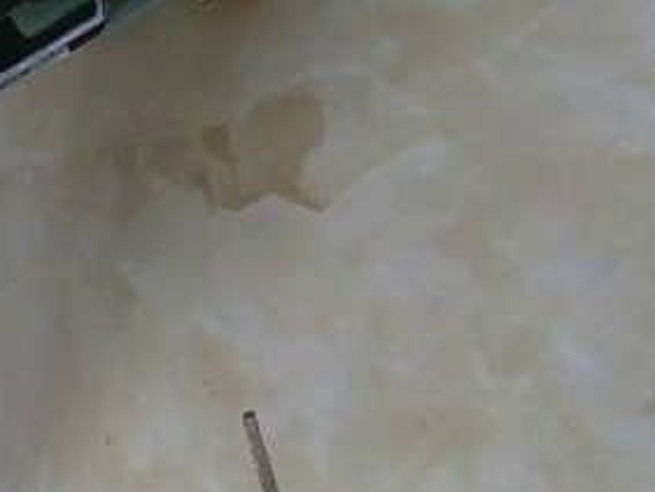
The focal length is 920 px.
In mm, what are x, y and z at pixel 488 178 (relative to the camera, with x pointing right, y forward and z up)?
(29, 169, 12)

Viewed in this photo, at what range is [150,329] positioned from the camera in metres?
0.228

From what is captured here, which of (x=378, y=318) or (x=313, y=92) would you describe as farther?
(x=313, y=92)

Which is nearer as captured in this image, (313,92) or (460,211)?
(460,211)

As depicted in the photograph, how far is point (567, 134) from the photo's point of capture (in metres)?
0.160

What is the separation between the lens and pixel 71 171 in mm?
262

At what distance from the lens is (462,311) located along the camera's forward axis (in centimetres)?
16.8

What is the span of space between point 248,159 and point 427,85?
5.0 centimetres

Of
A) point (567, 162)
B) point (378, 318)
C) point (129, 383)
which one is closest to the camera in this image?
point (567, 162)

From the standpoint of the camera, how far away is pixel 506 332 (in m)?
0.161

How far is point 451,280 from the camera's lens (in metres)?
0.171

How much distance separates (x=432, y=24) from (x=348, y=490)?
0.306 ft

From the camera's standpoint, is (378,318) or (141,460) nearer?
(378,318)

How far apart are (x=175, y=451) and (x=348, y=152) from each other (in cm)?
8.2

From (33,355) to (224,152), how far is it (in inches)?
3.57

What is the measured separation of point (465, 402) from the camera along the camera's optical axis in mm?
164

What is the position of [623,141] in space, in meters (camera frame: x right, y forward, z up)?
(0.049, 0.153, 0.017)

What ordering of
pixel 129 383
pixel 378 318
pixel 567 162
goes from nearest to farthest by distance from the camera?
1. pixel 567 162
2. pixel 378 318
3. pixel 129 383

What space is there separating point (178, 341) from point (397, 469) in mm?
71

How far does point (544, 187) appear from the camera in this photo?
0.528 ft

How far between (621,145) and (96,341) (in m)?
0.147

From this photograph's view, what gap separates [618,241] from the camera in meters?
0.150

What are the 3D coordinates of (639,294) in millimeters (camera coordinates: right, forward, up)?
(50, 146, -8)
